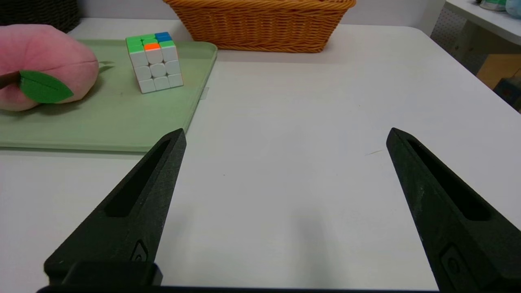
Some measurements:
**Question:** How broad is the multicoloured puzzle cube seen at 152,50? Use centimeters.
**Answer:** About 5.3 cm.

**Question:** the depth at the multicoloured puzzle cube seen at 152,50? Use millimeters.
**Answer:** Roughly 310 mm from the viewpoint.

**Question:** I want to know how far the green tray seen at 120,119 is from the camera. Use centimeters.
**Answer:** Roughly 29.9 cm from the viewpoint.

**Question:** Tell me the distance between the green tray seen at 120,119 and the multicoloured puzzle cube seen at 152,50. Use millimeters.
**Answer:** Around 90 mm, point to point.

